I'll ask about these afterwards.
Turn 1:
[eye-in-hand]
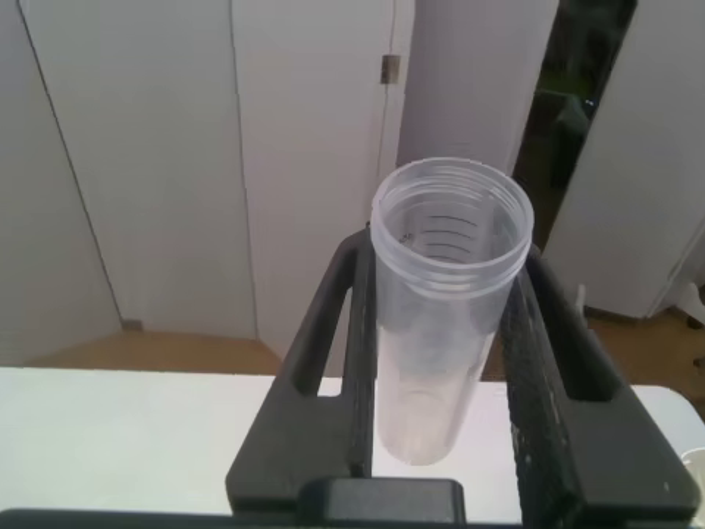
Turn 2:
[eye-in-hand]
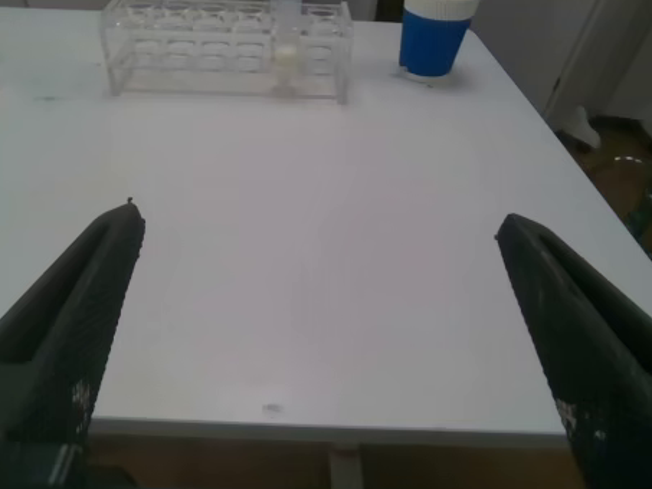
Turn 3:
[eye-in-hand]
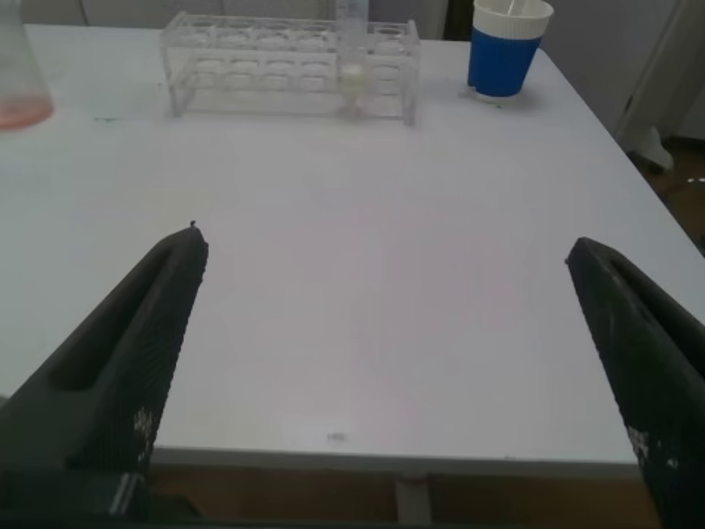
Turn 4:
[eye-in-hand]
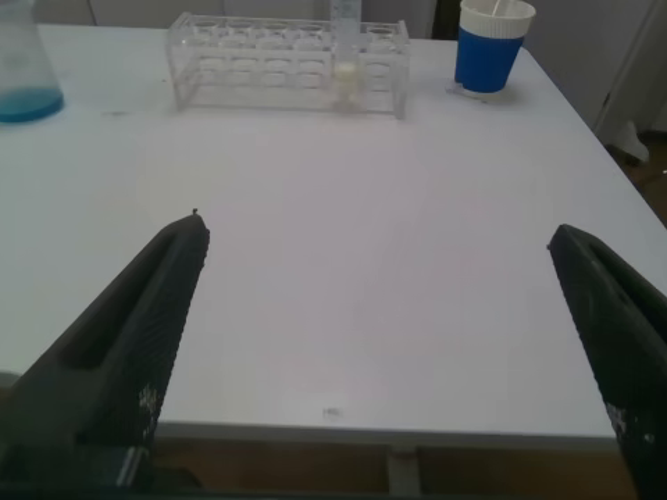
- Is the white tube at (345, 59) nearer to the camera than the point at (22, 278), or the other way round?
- The point at (22, 278).
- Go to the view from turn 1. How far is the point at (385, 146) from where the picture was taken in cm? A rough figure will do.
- 81 cm.
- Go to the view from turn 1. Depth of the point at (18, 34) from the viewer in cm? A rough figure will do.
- 97 cm.
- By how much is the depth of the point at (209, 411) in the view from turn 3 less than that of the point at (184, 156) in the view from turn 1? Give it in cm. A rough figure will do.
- 87 cm.
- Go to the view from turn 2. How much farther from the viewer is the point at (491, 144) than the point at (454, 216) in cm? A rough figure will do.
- 8 cm.
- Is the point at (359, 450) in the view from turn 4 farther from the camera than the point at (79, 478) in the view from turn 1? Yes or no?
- No.
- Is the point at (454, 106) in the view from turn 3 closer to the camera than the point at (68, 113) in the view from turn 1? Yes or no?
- Yes.
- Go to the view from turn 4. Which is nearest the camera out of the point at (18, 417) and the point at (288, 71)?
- The point at (18, 417).
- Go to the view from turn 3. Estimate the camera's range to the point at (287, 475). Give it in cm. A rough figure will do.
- 25 cm.
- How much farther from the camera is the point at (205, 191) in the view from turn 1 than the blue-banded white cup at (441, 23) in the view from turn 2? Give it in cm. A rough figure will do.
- 68 cm.
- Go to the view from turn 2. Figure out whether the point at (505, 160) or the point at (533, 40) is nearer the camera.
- The point at (505, 160).
